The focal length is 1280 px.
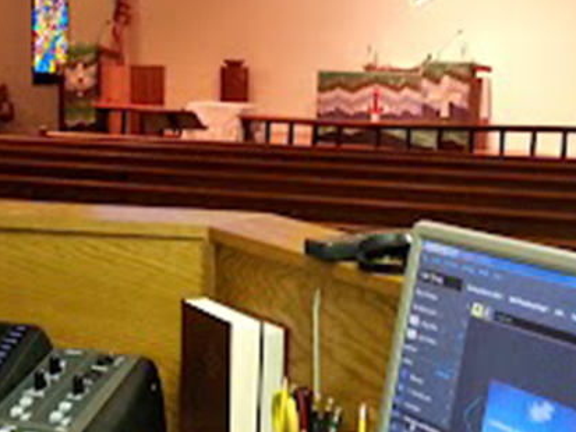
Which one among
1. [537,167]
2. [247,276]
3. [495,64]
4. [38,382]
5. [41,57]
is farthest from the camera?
[41,57]

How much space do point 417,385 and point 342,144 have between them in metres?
8.67

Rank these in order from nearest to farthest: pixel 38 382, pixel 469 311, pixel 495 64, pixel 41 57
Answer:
pixel 469 311, pixel 38 382, pixel 495 64, pixel 41 57

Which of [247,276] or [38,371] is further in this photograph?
[247,276]

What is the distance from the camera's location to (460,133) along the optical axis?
956 centimetres

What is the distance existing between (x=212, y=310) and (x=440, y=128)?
25.9ft

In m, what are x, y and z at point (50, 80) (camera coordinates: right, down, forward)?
(-2.40, -1.38, 12.93)

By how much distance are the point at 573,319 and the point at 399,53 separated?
945 centimetres

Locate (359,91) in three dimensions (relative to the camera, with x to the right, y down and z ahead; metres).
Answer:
(0.56, -0.99, 10.13)

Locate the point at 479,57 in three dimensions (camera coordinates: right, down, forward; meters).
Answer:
(1.50, -1.25, 10.09)

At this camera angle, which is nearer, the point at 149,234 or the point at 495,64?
the point at 149,234

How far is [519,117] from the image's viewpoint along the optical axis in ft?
32.8

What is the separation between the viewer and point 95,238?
1.85m

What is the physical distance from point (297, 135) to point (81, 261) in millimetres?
8920

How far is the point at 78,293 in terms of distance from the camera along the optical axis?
1.86 m

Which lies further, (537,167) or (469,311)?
(537,167)

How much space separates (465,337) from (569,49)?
355 inches

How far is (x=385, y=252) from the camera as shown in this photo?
150cm

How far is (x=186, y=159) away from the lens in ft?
19.7

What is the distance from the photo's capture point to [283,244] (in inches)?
66.3

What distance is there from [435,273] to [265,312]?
59 cm

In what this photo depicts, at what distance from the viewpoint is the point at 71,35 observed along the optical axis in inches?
461

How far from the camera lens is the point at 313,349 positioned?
167 centimetres
